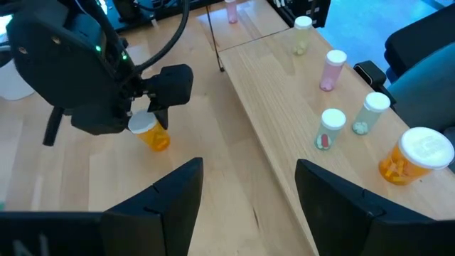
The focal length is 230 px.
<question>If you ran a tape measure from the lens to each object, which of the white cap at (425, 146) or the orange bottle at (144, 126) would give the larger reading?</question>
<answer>the orange bottle</answer>
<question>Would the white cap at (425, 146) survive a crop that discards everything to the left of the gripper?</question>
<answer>yes</answer>
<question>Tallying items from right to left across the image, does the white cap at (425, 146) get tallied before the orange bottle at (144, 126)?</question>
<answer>yes</answer>
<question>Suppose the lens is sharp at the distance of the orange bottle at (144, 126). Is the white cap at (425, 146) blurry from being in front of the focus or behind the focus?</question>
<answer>in front of the focus</answer>
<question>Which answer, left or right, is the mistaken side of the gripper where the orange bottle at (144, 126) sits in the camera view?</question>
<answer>right</answer>
